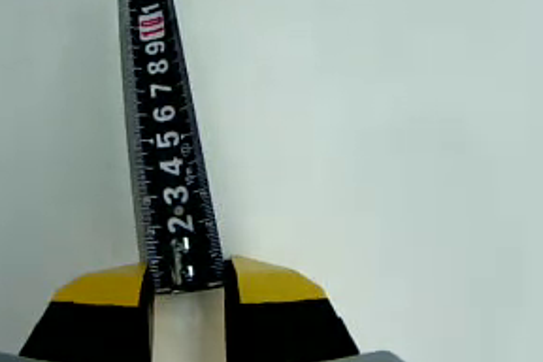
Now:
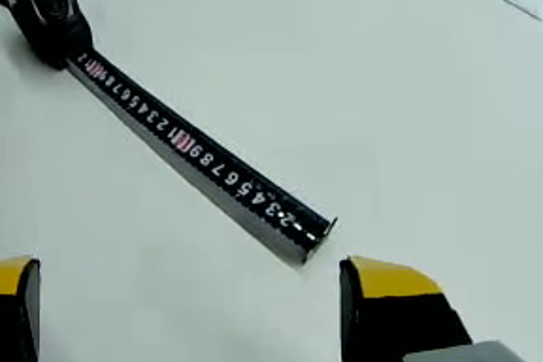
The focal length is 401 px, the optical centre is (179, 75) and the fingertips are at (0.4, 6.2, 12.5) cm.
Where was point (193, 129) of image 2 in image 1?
[172, 17]
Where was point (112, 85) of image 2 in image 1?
out of view
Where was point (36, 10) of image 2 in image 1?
out of view
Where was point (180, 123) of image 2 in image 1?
[165, 2]
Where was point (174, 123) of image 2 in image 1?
out of view
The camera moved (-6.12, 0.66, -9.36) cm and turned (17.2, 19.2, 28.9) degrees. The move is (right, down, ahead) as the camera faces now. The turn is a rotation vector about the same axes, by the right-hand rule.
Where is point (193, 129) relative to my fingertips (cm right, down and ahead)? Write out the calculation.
In image 1: (172, 17)
Lens distortion: small
Corrected for the turn = (172, 17) rotated by (-17.2, -19.2, -28.9) degrees = (37, 182)
Shift in x = 37 - 193 = -156 px
Pixels from centre = 37 - 179 = -142 px
Depth = (focal length * move right - pixels from centre * move ahead) / shift = (401 * (-6.12) - (-142) * (-9.36)) / (-156) = (-2454.12 - 1329.12) / (-156) = -3783.24 / (-156) = 24.3 cm
Right of the camera = (x - centre x) * depth / focal length = (193 - 179) * 24.3 / 401 = 0.8 cm
Down from the camera = (y - centre y) * depth / focal length = (129 - 75) * 24.3 / 401 = 3.3 cm
From the fingertips = (right, down, depth) - fingertips = (0.8, 3.3, 24.3) - (0.4, 6.2, 12.5) = (0.4, -2.9, 11.8) cm
Between the fingers? no
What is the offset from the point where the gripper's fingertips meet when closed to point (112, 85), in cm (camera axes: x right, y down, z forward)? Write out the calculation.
In image 1: out of view, so can't triangulate
Depth by eye ~ 28.5 cm
Right of the camera = (x - centre x) * depth / focal length = (112 - 179) * 28.5 / 401 = -4.8 cm
Down from the camera = (y - centre y) * depth / focal length = (85 - 75) * 28.5 / 401 = 0.7 cm
From the fingertips = (right, down, depth) - fingertips = (-4.8, 0.7, 28.5) - (0.4, 6.2, 12.5) = (-5.2, -5.5, 16.0) cm
Between the fingers? no
